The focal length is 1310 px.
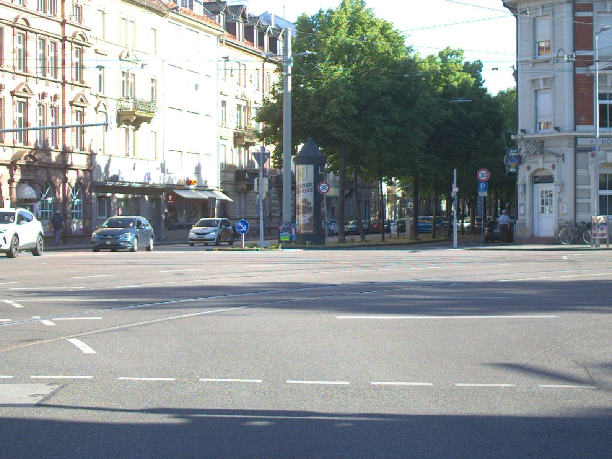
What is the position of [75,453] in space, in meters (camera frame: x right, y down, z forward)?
(-1.38, 1.33, 7.82)

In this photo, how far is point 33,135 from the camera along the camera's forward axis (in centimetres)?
6923

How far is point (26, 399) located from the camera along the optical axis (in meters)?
9.54

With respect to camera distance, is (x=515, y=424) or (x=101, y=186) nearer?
(x=515, y=424)

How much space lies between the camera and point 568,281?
2445 cm

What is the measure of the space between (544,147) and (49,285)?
38.9 m

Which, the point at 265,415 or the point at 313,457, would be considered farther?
the point at 265,415

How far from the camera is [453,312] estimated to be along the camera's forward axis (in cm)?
1801

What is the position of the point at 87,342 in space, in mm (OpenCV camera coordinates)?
(-2274, 1167, 13610)

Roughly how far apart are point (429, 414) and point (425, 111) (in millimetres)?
60584

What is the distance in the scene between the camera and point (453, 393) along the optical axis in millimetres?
10640

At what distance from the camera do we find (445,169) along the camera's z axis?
3144 inches

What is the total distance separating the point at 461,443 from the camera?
8408 mm

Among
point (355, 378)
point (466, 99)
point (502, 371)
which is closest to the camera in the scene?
point (355, 378)

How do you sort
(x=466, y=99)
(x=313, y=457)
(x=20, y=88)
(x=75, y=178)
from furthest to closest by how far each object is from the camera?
(x=466, y=99) → (x=75, y=178) → (x=20, y=88) → (x=313, y=457)

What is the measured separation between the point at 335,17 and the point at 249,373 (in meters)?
58.1

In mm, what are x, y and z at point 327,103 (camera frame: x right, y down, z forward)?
(1124, -6351, 66767)

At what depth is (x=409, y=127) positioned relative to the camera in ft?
226

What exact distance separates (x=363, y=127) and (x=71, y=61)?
17098 millimetres

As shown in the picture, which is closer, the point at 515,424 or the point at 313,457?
the point at 313,457

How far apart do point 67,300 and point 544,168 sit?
139ft

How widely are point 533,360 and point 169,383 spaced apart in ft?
12.9

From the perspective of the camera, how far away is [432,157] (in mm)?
79469
